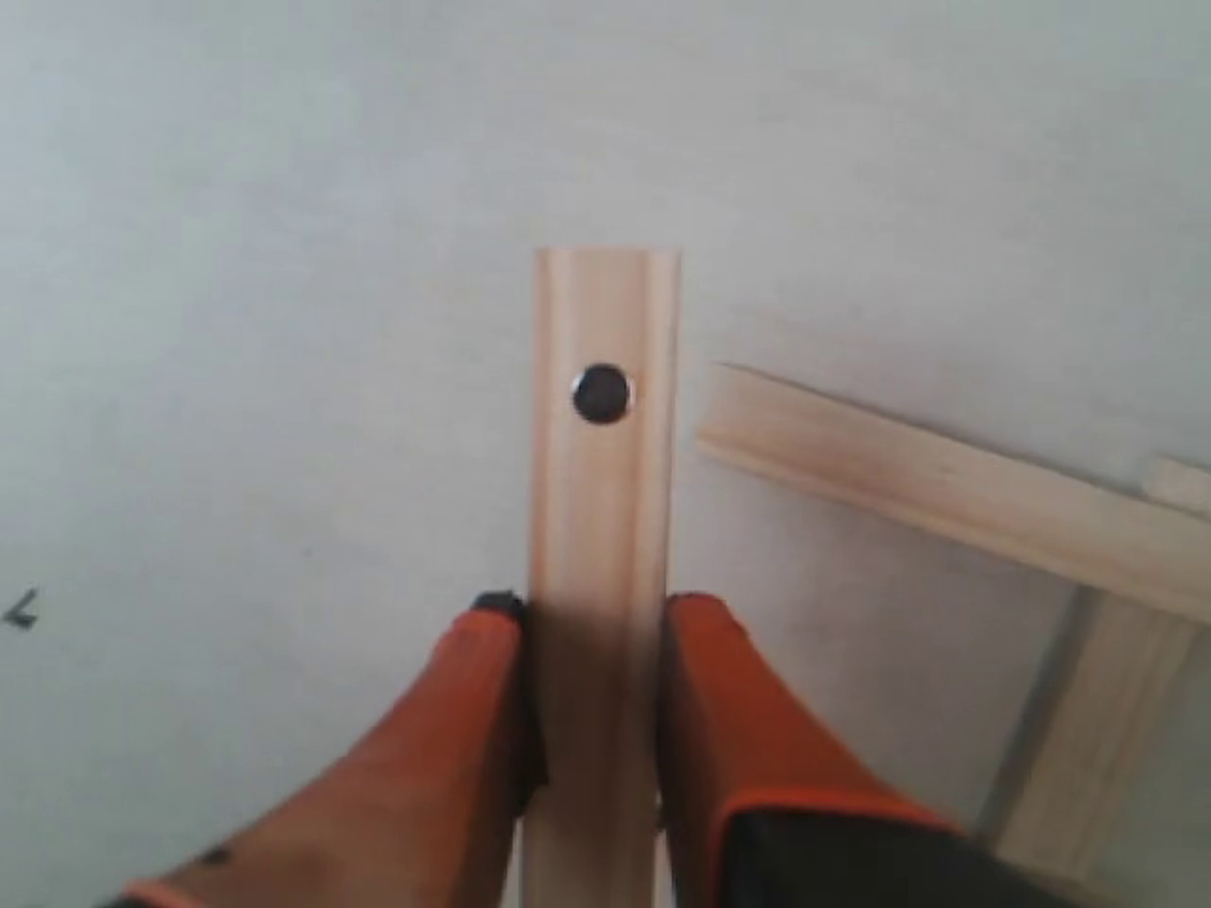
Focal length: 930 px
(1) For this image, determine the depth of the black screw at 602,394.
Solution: 0.096 metres.
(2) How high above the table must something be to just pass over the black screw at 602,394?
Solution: 0.081 metres.
